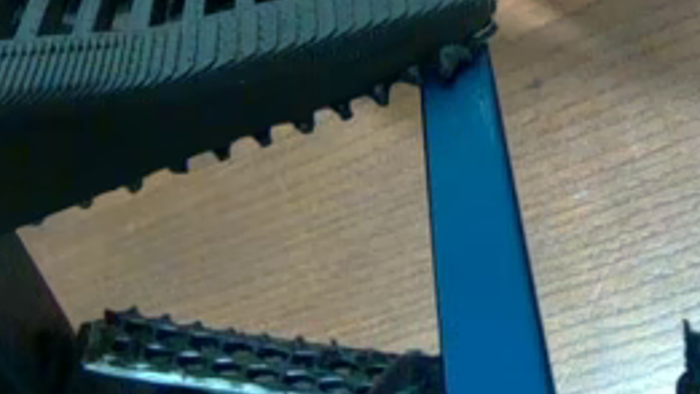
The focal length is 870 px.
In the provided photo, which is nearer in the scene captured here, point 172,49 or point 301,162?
point 172,49

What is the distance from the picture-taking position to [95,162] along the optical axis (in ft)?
0.260

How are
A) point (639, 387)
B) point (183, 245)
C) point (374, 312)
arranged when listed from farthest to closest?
point (183, 245)
point (374, 312)
point (639, 387)

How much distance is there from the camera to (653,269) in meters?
0.240

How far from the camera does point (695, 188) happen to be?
9.19 inches

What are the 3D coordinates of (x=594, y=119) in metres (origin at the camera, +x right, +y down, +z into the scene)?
(0.071, -0.022, 0.247)

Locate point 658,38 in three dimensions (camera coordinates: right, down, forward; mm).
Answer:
(88, -45, 237)

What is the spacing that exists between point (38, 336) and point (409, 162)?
0.143m

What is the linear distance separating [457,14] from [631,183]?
6.81 inches

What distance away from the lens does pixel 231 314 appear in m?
0.309

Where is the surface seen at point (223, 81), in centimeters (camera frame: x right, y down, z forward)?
(-1.0, -1.0, 7.9)

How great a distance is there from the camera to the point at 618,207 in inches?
9.63

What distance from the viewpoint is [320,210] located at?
292 millimetres

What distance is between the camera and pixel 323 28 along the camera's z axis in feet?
0.270

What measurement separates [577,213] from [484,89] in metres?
0.171

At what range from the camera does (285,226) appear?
299mm

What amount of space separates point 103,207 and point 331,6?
0.264 meters

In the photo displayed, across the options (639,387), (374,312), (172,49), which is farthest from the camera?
(374,312)

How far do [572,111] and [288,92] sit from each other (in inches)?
7.20

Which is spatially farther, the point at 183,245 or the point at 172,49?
the point at 183,245

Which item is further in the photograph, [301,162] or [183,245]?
[183,245]

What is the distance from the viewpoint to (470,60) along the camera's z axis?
9.0 cm

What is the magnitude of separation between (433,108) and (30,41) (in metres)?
0.037
